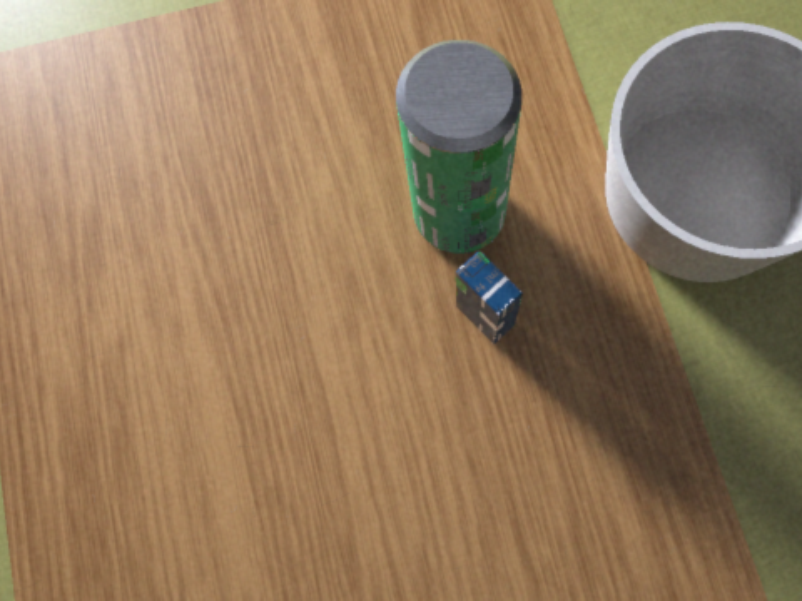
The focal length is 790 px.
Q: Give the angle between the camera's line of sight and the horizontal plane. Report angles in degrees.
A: about 74 degrees
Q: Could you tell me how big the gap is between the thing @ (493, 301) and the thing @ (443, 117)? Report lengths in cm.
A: about 2.0 cm
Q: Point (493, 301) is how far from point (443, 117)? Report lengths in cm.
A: about 9.4 cm
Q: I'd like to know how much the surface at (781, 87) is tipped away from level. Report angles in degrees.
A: about 82 degrees
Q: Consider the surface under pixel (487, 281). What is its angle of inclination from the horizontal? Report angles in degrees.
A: about 0 degrees
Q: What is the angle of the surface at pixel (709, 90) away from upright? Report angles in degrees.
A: about 8 degrees
